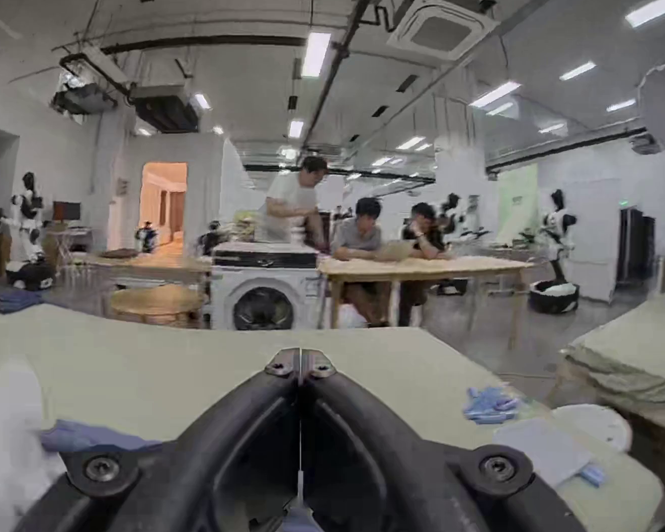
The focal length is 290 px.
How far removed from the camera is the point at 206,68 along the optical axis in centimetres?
593.2

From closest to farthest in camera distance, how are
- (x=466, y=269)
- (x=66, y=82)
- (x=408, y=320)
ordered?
(x=466, y=269), (x=408, y=320), (x=66, y=82)

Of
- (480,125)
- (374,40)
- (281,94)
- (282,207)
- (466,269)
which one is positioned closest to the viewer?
(466,269)

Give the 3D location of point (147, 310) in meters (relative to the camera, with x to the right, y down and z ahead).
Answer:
(-1.128, 0.310, 1.514)

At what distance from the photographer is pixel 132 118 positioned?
195.39 inches

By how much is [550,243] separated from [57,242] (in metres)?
7.261

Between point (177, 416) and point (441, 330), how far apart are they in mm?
2802

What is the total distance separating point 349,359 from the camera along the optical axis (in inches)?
35.45

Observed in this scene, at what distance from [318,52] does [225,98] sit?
237.46 inches

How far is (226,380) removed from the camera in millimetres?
695

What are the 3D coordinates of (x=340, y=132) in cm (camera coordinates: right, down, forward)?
(34.6, -456.7, 914.6)

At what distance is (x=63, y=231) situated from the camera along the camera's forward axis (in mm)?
3382

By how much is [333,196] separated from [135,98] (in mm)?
6322

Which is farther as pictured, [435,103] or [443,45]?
[435,103]

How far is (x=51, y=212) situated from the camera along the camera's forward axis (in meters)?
3.526

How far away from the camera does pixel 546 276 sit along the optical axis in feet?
11.387

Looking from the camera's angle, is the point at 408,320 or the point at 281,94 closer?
the point at 408,320

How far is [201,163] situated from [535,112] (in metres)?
9.311

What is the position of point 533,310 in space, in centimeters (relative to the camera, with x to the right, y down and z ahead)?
(269.9, 67.3, 326.2)

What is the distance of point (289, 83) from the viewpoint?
7200 mm

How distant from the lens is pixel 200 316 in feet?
5.631

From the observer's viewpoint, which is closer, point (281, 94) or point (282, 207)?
point (282, 207)

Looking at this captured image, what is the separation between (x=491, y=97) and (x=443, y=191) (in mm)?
2763
